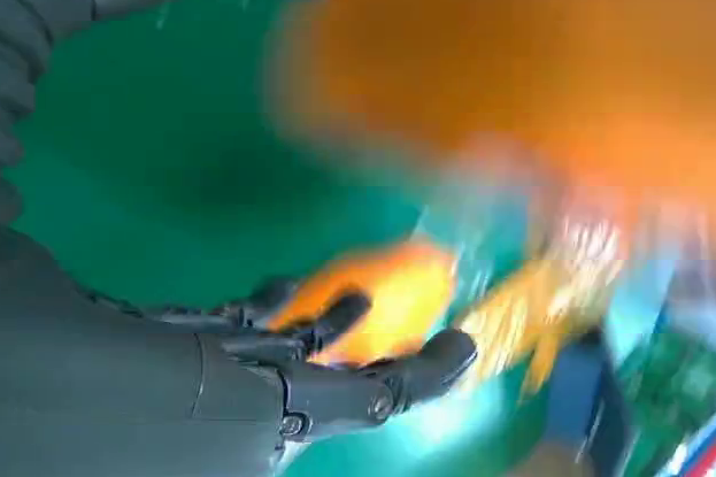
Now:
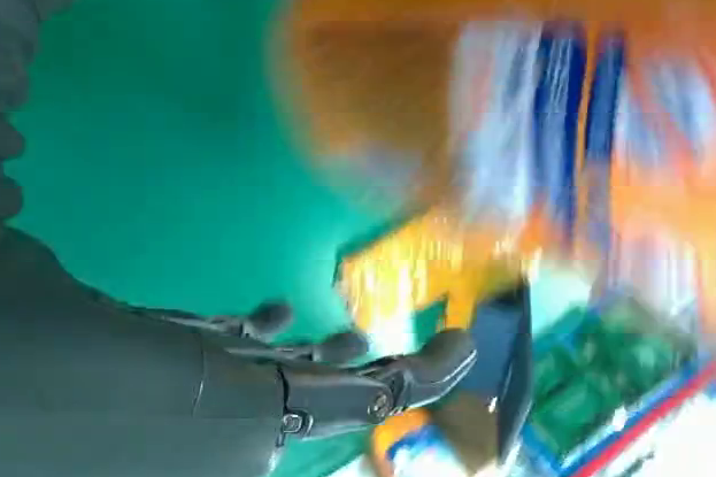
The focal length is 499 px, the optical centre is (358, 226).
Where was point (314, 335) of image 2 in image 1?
hidden
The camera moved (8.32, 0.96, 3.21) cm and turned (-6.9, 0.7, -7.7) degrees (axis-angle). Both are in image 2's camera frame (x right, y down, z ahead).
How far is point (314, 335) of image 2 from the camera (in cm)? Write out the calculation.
Same point in image 1: hidden, so can't triangulate
Depth by eye: about 45.9 cm
